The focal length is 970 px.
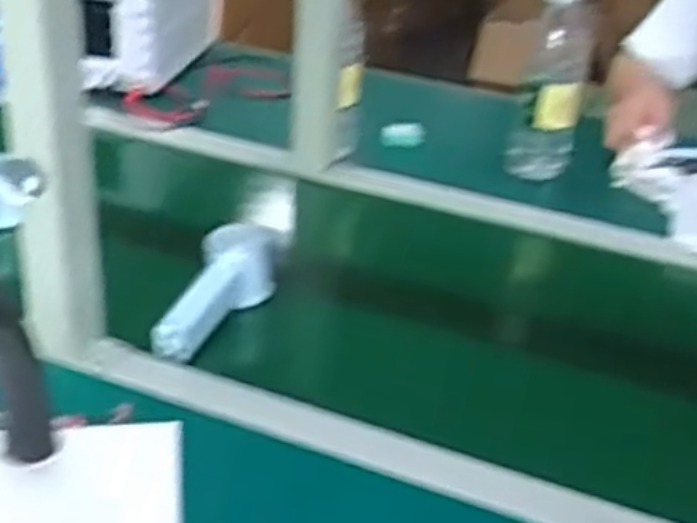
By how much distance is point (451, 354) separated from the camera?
1.261 meters

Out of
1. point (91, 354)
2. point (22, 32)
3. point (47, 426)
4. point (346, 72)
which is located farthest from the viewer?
point (346, 72)

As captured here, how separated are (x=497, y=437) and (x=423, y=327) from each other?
0.170 metres

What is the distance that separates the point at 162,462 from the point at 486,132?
0.889m

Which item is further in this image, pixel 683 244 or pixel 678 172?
pixel 678 172

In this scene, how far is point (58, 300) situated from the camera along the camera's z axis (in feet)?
2.461

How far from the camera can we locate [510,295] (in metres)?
1.261

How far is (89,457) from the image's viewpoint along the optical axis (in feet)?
1.716

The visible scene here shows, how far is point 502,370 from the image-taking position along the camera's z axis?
48.13 inches

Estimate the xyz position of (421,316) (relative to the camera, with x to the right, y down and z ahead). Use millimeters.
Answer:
(95, 72, 1275)

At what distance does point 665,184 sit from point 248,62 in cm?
67.4

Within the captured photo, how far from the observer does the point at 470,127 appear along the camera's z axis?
1331mm

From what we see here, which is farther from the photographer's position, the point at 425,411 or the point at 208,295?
the point at 425,411

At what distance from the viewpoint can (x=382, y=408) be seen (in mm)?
1290

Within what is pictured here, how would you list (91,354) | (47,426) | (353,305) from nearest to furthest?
(47,426), (91,354), (353,305)

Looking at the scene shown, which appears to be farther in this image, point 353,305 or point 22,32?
point 353,305

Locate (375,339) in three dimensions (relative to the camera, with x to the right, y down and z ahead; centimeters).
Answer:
(3.6, 10.3, 128.6)

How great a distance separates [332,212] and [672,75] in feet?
1.850

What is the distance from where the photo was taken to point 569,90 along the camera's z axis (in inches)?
43.99

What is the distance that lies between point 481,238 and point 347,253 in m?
0.176

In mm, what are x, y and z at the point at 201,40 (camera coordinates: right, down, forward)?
(-217, -325, 1428)

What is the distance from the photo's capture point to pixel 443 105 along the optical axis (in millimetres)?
1354

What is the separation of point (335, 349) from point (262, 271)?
0.437 metres
